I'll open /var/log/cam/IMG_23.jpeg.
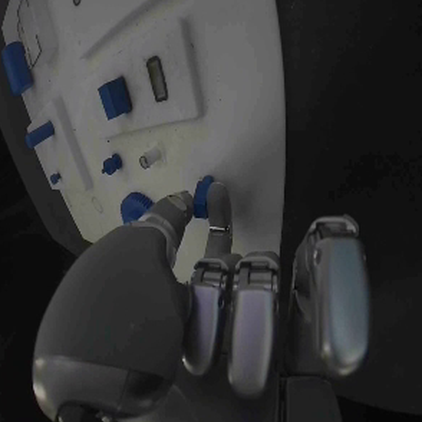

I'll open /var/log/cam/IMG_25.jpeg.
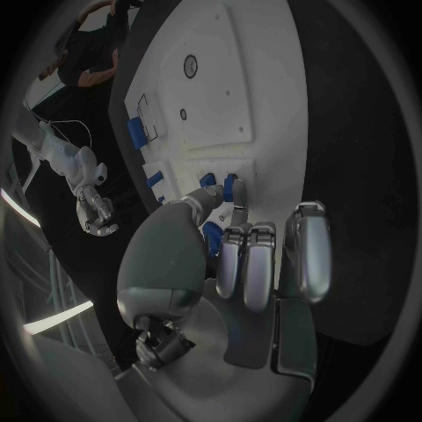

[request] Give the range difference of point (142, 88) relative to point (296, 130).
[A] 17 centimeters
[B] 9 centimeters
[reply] B
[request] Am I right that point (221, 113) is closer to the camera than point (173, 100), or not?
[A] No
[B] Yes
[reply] B
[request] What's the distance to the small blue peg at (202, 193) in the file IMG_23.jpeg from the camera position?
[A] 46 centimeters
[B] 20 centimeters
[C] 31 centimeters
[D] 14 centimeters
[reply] D
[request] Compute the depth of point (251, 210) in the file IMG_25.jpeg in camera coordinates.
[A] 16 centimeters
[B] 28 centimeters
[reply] A
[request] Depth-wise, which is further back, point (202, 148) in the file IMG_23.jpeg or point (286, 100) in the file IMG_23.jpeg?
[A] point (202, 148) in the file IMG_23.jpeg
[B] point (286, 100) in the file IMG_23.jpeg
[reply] A
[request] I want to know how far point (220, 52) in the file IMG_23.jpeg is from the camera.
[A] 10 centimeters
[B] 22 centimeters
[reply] A
